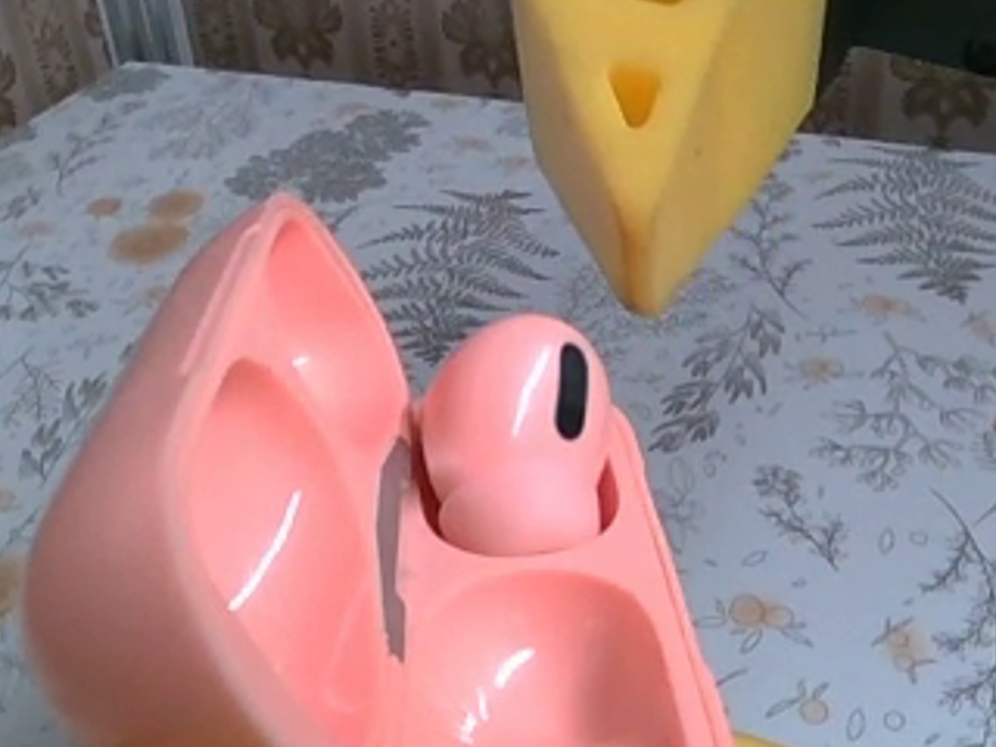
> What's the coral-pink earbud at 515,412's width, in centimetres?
1.4 centimetres.
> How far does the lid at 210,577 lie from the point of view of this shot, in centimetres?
5.4 centimetres.
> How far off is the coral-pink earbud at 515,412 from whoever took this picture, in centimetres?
9.0 centimetres.
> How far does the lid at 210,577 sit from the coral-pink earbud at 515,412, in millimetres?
39 millimetres.
